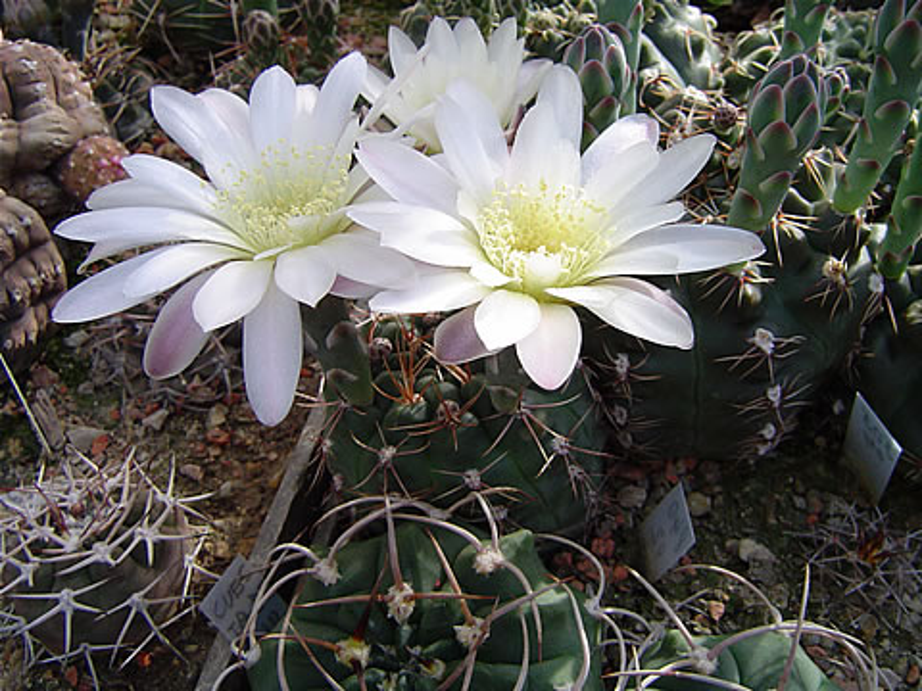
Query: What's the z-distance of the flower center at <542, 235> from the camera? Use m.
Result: 0.229 metres
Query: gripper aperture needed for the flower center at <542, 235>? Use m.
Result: 0.023 metres
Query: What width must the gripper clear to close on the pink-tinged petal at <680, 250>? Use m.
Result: 0.008 metres
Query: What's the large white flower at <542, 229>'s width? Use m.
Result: 0.071 metres
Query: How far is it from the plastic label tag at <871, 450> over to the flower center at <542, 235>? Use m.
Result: 0.111 metres
